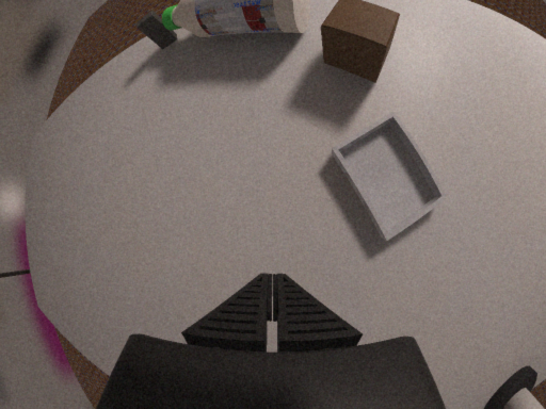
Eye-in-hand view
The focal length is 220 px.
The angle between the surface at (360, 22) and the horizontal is 0°.
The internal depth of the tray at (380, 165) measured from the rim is 1.1 cm.
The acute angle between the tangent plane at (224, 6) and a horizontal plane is 55°.
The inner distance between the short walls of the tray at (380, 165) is 6.3 cm.
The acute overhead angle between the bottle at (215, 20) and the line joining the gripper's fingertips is 14°.
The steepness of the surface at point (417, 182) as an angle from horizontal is 0°.
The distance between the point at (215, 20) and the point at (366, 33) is 12.3 cm.
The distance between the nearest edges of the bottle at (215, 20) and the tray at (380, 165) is 9.7 cm.
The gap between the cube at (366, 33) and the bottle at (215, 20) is 2.6 cm.
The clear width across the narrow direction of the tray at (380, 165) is 4.7 cm.
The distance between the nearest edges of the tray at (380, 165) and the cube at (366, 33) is 3.1 cm.
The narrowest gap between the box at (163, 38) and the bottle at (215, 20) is 0.9 cm.
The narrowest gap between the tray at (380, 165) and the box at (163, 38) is 23.0 cm.
